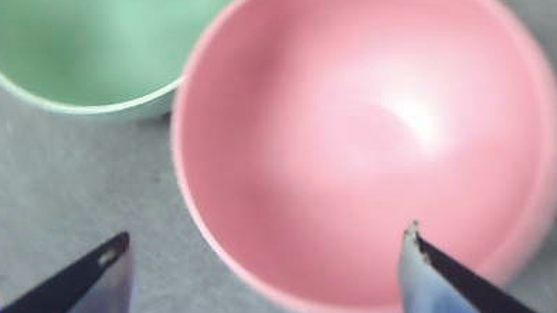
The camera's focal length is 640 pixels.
Is the red bowl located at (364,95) sitting left or right of the fingertips?
right

How far away from the viewer does the red bowl sit? Roughly is fine. Spell it out.
thirty-three centimetres

